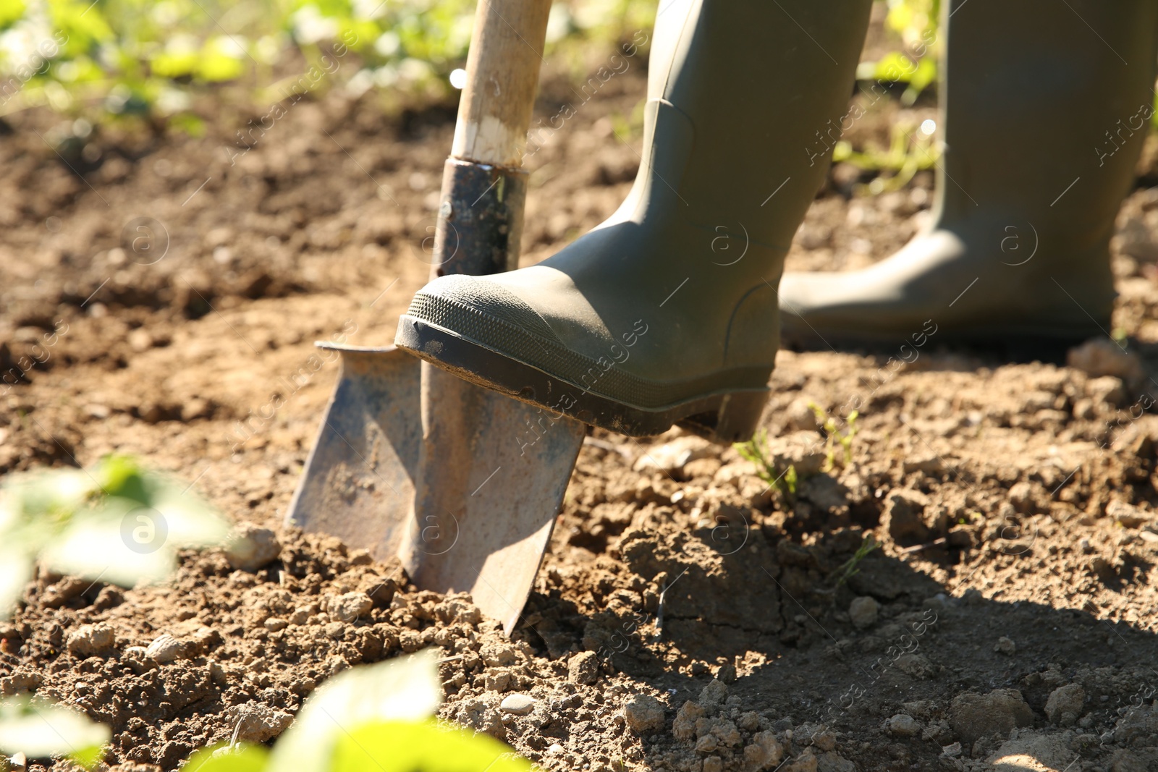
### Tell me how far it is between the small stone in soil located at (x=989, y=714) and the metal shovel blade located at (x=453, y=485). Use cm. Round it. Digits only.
41

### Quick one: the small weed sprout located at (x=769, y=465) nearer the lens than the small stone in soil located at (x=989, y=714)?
No

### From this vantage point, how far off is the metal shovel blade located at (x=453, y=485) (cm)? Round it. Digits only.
100

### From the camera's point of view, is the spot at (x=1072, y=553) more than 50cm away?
Yes

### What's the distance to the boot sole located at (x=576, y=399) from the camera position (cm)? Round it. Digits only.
90

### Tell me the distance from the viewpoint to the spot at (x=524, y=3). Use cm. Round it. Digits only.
94

